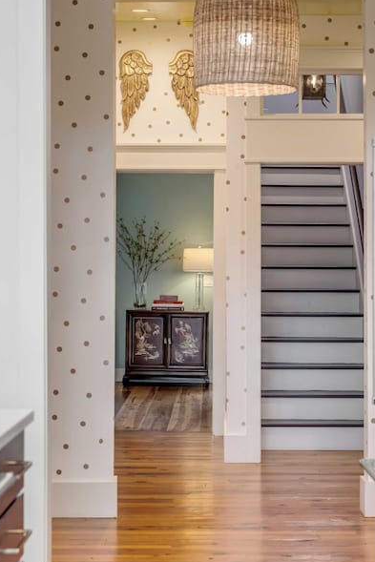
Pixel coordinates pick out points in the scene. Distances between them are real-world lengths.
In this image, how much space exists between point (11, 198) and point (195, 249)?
21.9ft

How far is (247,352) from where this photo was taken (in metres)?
5.94

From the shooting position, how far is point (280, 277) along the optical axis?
757 cm

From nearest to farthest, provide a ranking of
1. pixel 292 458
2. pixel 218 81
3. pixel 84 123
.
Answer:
1. pixel 218 81
2. pixel 84 123
3. pixel 292 458

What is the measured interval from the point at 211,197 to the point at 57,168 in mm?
5650

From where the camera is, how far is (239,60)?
3.51 meters

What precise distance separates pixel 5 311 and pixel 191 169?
11.1 feet

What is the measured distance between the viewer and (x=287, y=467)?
577cm

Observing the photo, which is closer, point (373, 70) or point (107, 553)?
point (107, 553)

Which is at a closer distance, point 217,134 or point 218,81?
point 218,81

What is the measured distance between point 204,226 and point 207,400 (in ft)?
7.78

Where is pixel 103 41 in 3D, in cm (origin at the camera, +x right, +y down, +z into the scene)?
(-44, -126, 472)

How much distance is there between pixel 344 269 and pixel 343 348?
894mm

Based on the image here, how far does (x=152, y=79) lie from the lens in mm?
6412

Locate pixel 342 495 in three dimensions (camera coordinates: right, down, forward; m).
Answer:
(0.85, 1.18, 5.08)

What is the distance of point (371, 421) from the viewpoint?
15.9 feet

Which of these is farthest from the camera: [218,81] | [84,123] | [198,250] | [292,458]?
[198,250]

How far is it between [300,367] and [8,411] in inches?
175

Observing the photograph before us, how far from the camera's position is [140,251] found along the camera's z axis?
10.2 m

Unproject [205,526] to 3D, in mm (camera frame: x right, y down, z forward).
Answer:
(89, 1197, 4523)

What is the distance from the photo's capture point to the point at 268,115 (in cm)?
591

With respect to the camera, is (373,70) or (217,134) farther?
(217,134)

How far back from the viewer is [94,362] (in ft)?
15.5
